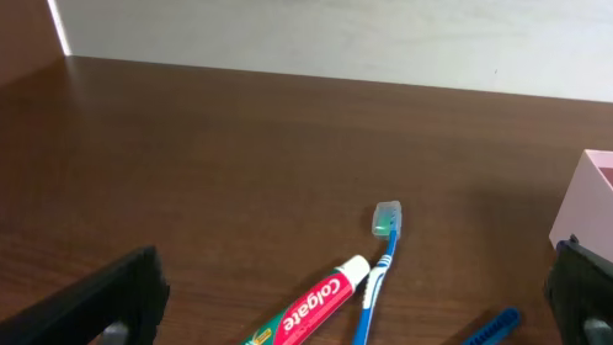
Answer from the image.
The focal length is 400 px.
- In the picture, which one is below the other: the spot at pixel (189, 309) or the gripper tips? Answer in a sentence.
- The spot at pixel (189, 309) appears below the gripper tips in the picture.
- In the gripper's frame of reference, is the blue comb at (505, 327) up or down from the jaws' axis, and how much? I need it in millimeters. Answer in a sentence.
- Shift 167 mm down.
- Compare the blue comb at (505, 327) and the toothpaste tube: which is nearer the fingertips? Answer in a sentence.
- The closer one is the toothpaste tube.
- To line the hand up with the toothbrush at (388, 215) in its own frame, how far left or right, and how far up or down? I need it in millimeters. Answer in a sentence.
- Move 24 mm right and 152 mm down.
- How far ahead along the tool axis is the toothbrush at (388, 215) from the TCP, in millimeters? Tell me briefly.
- 207 mm in the pointing direction.
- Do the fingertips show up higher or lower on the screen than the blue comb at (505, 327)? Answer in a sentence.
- In the image, the fingertips appear higher than the blue comb at (505, 327).
